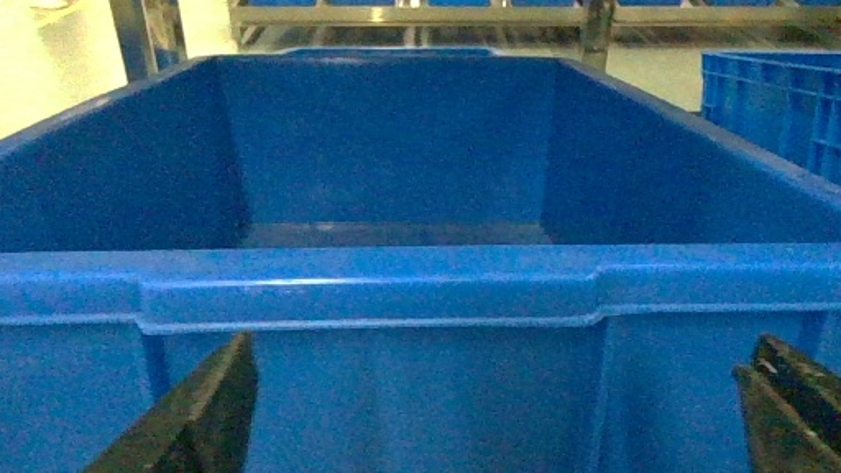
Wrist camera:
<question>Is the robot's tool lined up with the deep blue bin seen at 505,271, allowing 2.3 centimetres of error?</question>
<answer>no</answer>
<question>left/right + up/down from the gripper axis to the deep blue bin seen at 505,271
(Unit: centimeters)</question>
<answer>1.1 centimetres to the right; 3.3 centimetres down</answer>
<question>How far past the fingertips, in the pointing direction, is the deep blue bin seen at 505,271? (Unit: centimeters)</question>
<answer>7.2 centimetres</answer>
